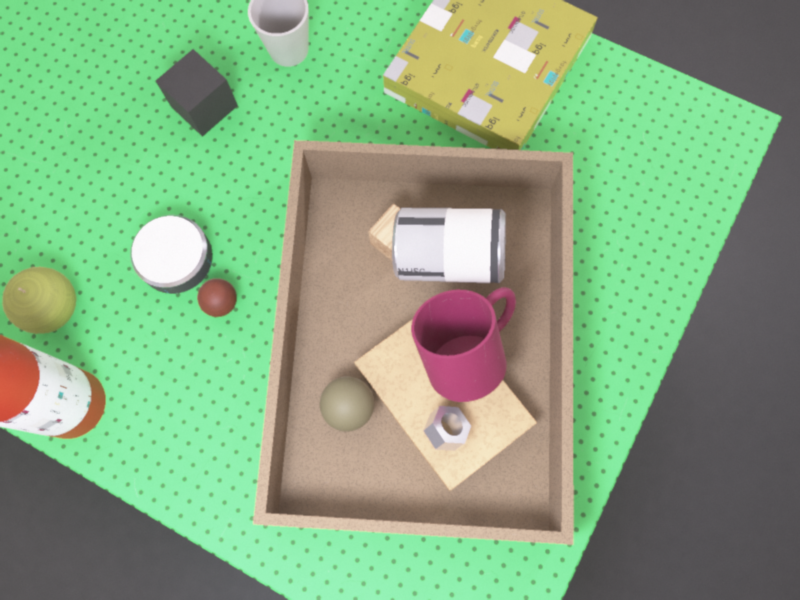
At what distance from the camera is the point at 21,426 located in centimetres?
69.9

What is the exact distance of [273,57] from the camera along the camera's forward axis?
0.916 m

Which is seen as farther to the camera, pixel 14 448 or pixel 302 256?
pixel 14 448

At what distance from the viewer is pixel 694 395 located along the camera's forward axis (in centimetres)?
143.2

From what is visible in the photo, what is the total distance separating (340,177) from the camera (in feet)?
2.882

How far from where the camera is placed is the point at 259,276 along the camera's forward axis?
2.809 feet

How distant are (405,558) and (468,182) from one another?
418mm

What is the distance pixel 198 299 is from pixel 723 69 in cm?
131.1

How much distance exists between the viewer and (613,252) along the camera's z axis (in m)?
0.855

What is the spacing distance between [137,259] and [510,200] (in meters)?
0.423

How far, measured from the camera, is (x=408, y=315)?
0.837 meters

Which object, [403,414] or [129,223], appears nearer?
[403,414]

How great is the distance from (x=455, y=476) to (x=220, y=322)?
0.309m

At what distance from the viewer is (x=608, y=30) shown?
5.414 ft

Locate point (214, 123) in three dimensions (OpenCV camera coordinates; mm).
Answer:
(-222, -211, 904)

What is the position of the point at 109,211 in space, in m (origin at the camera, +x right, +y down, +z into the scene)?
(-0.339, -0.103, 0.882)

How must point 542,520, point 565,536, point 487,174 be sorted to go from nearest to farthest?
point 565,536 < point 542,520 < point 487,174
